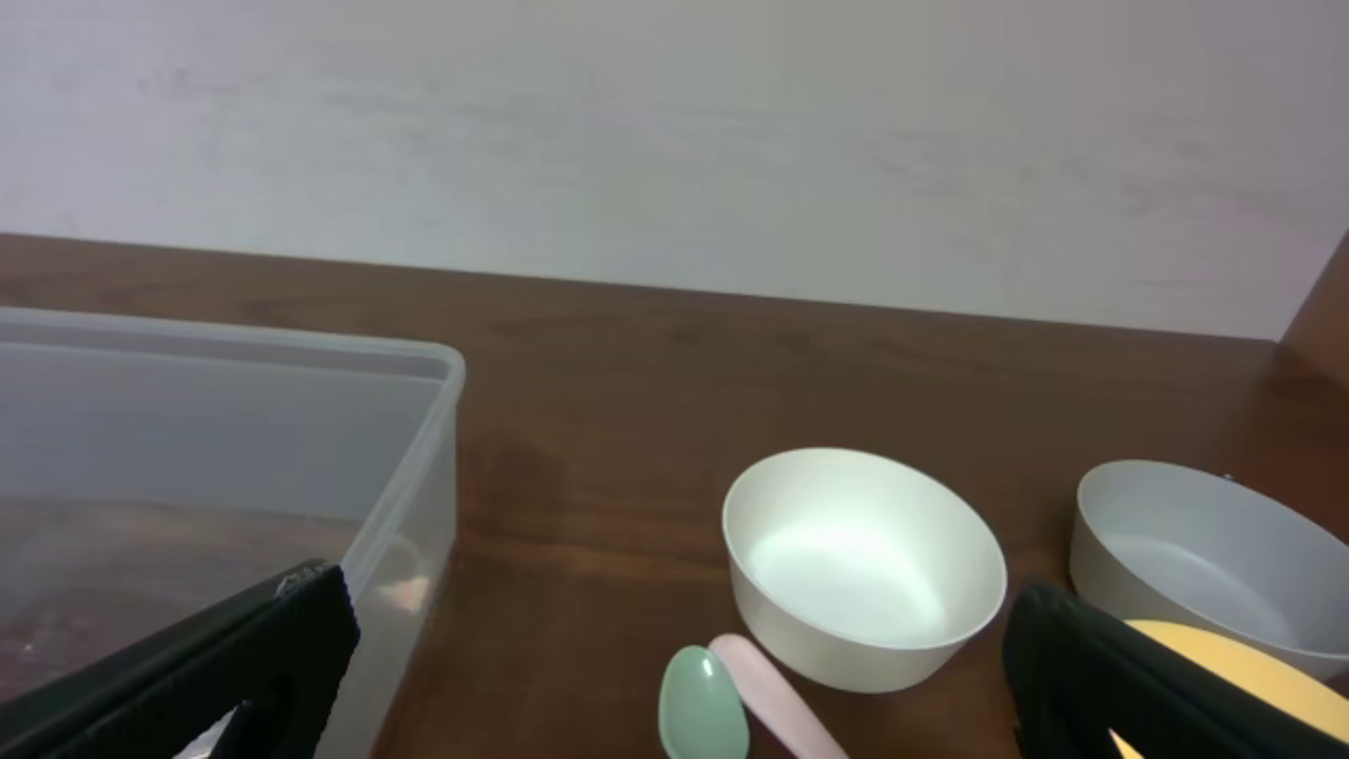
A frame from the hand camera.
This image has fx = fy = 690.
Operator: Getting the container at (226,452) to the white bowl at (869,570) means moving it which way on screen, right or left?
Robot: Right.
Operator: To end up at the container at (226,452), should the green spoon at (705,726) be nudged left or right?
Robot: Left.
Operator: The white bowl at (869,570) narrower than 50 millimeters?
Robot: No.
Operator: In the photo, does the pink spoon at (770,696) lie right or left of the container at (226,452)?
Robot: Right.
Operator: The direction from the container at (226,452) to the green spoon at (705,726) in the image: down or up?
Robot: Down.
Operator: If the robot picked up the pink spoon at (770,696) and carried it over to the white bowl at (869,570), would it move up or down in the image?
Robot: Up.
